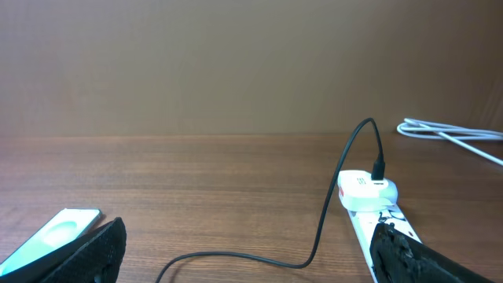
Operator: Sideways move to line up with the phone at x=72, y=221, please. I need it in mm.
Robot: To line the gripper up with the phone at x=72, y=221, it needs to move 257 mm to the left.
Operator: How far forward, along the gripper's axis, is the phone at x=72, y=221 from the tips of the jaws? I need it in mm.
Robot: Depth-wise, along the approach, the phone at x=72, y=221 lies in front of the fingers by 211 mm.
